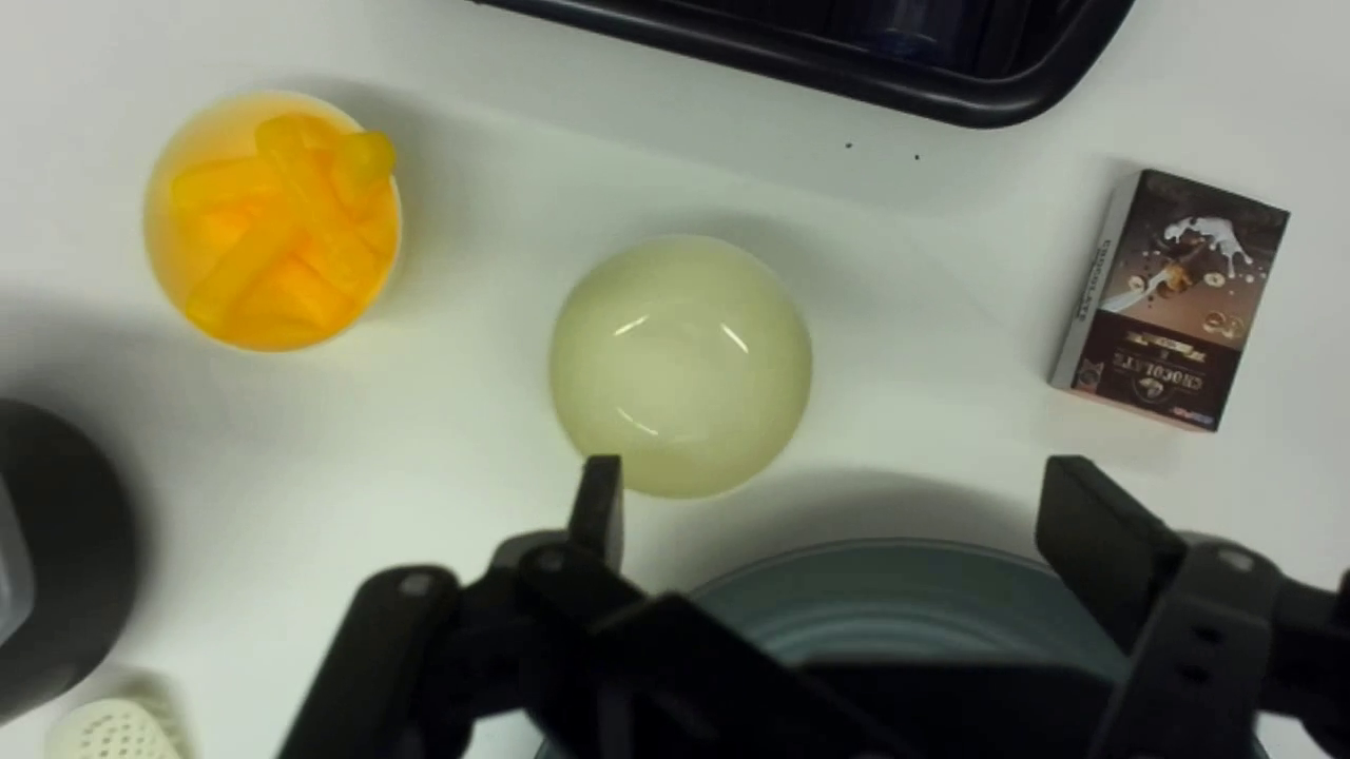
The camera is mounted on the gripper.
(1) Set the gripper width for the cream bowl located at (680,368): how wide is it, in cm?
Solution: 9 centimetres
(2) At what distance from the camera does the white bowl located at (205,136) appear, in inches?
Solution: 9 inches
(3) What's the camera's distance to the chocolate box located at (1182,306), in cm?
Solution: 25 centimetres
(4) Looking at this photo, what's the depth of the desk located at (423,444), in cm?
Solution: 28 centimetres
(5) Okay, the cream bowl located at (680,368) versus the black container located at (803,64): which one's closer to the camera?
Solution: the black container
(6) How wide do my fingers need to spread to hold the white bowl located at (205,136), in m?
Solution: 0.08 metres
